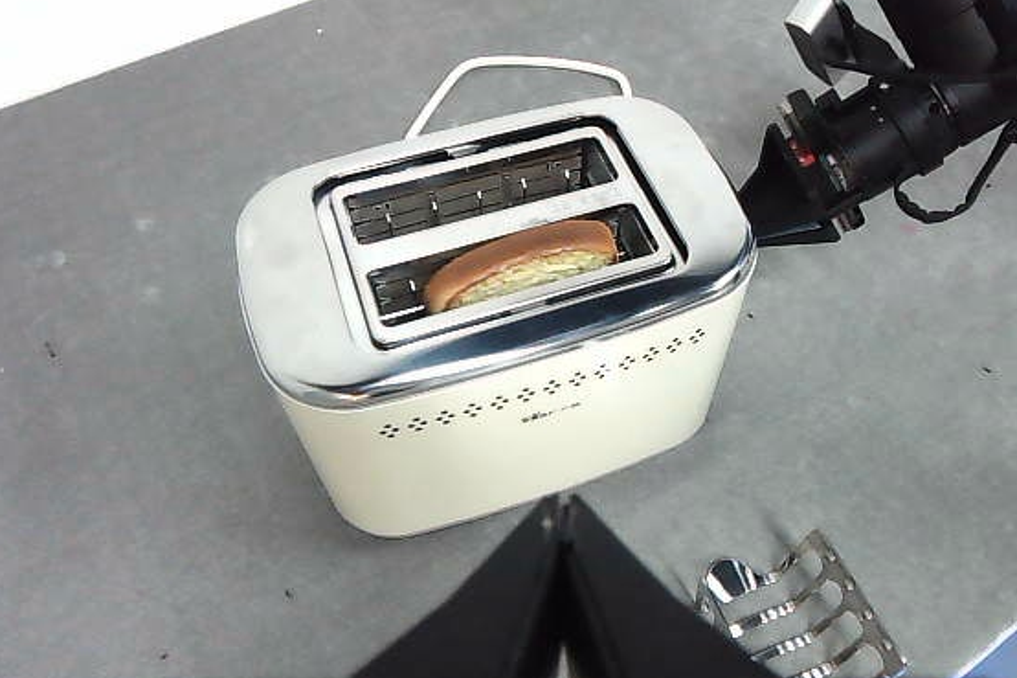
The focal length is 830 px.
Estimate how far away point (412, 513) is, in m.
0.467
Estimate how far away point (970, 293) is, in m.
0.614
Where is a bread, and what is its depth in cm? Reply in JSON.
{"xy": [536, 256], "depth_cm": 39.4}
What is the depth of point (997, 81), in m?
0.474
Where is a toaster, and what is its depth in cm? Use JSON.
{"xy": [467, 412], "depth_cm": 39.1}
